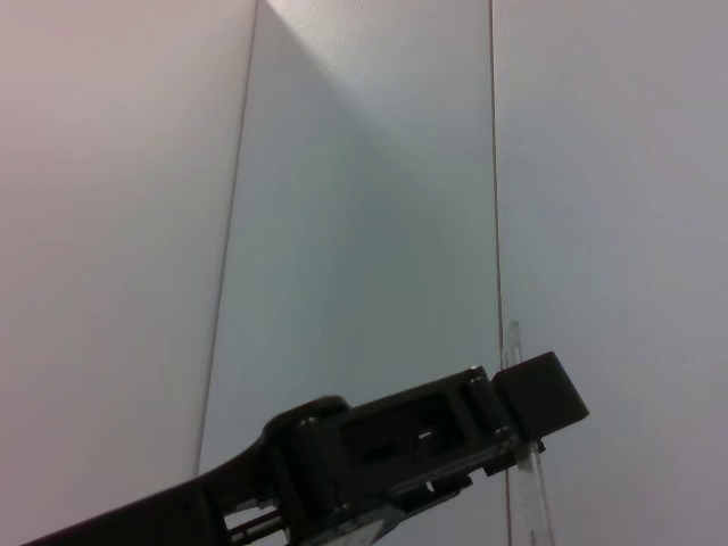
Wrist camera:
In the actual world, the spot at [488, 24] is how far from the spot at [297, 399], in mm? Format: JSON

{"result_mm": 418}

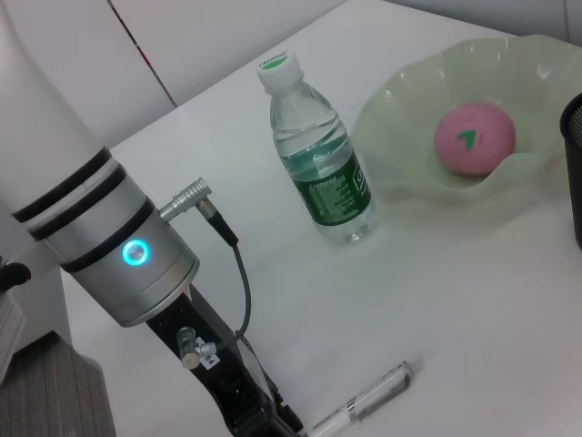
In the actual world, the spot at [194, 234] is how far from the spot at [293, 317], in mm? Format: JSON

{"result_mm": 196}

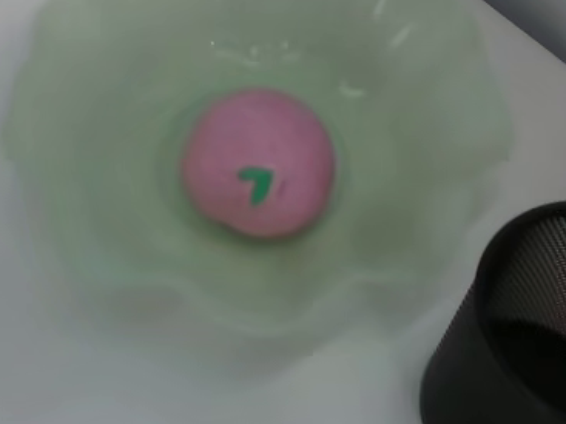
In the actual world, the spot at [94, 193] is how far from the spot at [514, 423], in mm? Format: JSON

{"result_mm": 202}

